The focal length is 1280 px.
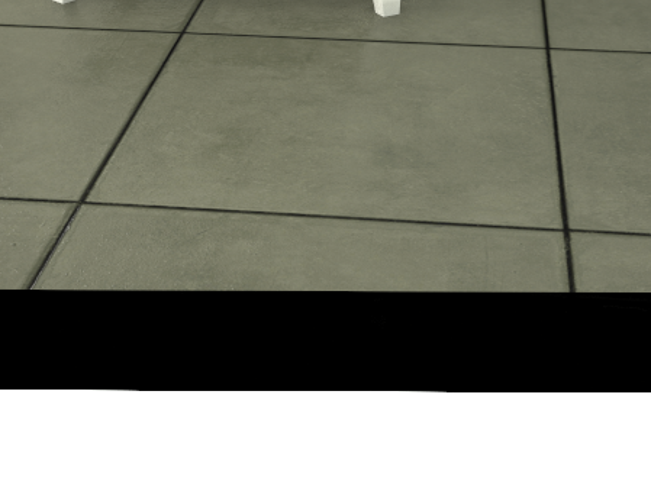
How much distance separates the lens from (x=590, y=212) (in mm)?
1635

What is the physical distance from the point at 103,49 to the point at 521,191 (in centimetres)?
79

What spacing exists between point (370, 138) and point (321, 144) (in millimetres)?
72

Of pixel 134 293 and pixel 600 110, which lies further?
pixel 600 110

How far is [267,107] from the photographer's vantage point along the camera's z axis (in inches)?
74.9

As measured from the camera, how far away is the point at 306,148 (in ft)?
5.87

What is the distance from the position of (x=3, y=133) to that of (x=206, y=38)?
0.44 meters

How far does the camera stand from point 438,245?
157cm

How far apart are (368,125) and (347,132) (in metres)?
0.04

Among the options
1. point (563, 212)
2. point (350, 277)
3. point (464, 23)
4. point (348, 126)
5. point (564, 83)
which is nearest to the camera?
point (350, 277)

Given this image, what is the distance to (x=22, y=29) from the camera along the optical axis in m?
2.18

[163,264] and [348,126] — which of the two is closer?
[163,264]

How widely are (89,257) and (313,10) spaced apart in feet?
2.80

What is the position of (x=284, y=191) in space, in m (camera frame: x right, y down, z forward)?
(-0.05, -0.07, 1.69)

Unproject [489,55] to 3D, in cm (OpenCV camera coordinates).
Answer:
(27, -30, 207)

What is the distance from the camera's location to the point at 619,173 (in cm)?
172

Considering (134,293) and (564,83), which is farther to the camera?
(564,83)

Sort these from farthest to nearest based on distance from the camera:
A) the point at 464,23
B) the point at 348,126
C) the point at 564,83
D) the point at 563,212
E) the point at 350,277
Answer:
the point at 464,23 → the point at 564,83 → the point at 348,126 → the point at 563,212 → the point at 350,277

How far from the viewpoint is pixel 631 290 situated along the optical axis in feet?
4.87

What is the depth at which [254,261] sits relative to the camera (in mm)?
1543

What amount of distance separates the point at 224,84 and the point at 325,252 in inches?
20.2

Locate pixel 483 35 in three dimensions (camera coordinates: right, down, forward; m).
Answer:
(0.27, -0.35, 2.14)

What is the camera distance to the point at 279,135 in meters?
1.83
